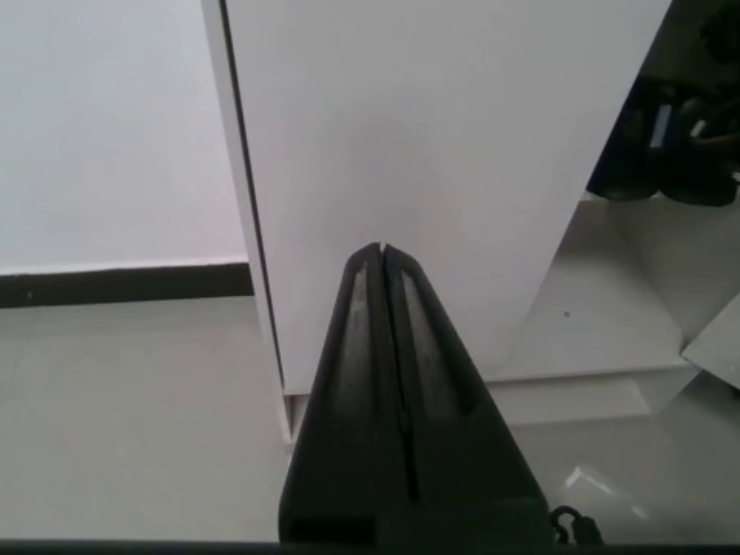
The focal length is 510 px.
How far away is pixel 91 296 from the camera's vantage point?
2.103ft

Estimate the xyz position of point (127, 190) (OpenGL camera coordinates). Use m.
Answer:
(-0.277, 0.099, -0.553)

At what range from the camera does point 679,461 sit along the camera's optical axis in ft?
1.960

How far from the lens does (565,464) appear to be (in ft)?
1.920

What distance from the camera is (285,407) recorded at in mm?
491

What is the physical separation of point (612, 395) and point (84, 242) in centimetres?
68.0

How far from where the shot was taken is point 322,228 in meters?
0.324

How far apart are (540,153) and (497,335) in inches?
7.34

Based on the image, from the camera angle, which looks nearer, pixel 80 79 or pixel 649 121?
pixel 649 121

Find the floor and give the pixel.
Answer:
(80,401)

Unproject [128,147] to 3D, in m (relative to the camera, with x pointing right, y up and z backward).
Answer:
(-0.258, 0.139, -0.518)

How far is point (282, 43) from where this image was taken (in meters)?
0.236

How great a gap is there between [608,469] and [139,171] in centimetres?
62.9

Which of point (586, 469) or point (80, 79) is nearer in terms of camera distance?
point (80, 79)

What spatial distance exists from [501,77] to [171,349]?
0.524 meters

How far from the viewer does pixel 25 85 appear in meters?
0.461

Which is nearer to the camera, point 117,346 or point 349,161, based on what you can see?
point 349,161

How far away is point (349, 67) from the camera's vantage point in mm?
249
